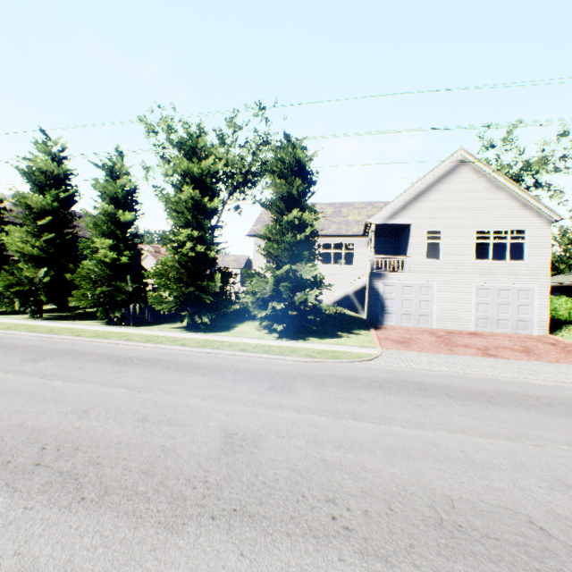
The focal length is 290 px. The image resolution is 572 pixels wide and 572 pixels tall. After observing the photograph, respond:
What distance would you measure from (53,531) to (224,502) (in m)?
1.71

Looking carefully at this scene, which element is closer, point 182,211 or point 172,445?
point 172,445

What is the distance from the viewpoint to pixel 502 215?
17.5m

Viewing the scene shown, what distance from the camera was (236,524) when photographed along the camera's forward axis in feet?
10.2

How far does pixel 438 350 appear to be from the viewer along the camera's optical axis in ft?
43.4

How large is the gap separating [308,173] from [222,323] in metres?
9.83

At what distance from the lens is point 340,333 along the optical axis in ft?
51.8

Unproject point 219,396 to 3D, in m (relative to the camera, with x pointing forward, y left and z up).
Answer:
(6.67, 1.55, -2.57)

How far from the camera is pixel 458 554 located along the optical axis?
2842 mm

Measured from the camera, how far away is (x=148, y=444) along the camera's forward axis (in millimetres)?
4539

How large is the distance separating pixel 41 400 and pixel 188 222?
11521mm

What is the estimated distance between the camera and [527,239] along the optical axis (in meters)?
17.2

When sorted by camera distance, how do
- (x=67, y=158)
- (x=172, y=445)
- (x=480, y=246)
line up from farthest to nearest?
(x=480, y=246) → (x=67, y=158) → (x=172, y=445)

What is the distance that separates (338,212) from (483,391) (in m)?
22.5

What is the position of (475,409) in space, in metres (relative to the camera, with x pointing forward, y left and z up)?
(6.48, -4.30, -2.80)

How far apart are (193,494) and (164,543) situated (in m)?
0.68

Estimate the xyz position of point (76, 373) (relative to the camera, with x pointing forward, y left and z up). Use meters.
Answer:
(7.94, 5.82, -2.42)

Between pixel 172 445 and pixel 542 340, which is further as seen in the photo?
pixel 542 340

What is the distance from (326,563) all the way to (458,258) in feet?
62.4

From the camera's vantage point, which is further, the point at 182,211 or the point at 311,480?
the point at 182,211

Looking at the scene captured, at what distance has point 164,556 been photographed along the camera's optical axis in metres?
2.70

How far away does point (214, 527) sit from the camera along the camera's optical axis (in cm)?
304

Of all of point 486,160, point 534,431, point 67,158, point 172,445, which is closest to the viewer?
point 172,445
